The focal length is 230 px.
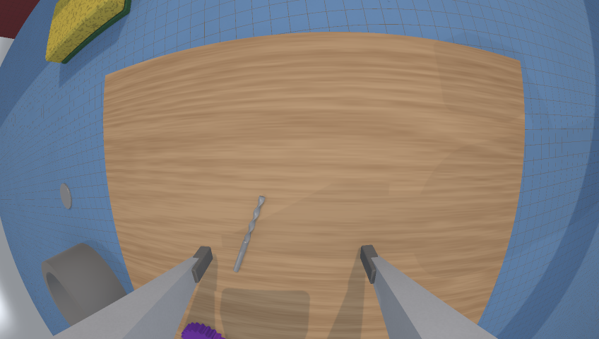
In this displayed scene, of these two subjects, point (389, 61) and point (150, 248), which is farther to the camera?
point (150, 248)

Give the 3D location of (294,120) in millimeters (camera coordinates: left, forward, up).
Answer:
(2, 104, 22)

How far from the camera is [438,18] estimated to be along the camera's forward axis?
89 millimetres

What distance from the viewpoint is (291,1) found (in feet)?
0.319

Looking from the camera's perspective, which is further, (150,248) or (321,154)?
(150,248)

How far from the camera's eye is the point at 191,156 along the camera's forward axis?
0.370 ft

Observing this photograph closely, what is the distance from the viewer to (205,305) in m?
0.128

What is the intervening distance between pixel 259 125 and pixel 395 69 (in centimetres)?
6.8

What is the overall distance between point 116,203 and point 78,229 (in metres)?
0.089

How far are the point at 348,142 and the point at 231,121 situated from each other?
5.6cm

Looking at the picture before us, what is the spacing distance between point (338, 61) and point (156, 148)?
10.7 centimetres

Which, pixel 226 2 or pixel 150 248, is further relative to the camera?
pixel 150 248

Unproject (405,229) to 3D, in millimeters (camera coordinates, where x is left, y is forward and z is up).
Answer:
(-53, 105, -30)

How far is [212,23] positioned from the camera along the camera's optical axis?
10.4cm

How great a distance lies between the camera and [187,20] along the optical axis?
0.105m

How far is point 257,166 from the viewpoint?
109mm

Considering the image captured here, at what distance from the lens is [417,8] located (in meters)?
0.089
